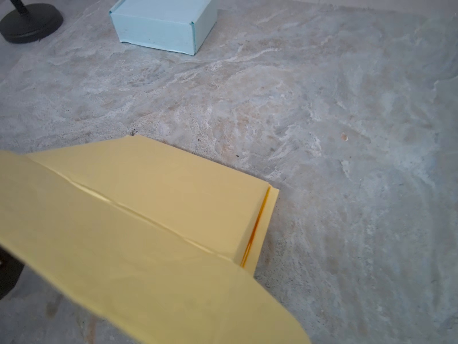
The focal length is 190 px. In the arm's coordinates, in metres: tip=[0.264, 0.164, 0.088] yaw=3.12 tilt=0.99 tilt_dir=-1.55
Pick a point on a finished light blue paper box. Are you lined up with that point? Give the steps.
Finished light blue paper box: pixel (171, 25)
Where the gripper would land if lowered straight down: (214, 299)
Gap right in the picture ≈ -0.057 m
Gap up in the picture ≈ 0.344 m
Picture right, in the arm's axes = (cos(yaw), sin(yaw)) = (cos(3.12), sin(3.12)) = (-1.000, 0.022)
Picture up, in the arm's axes = (-sin(yaw), cos(yaw)) = (-0.022, -1.000)
Move = gap right * picture right + gap up * picture up = -0.057 * (-1.000, 0.022) + 0.344 * (-0.022, -1.000) = (0.049, -0.345) m
Target = tip + move = (0.264, 0.164) + (0.049, -0.345) = (0.313, -0.181) m
Distance to move = sqrt(0.049^2 + (-0.345)^2) = 0.348 m
Lined up (within 0.02 m)? 0.348 >= 0.02, so no
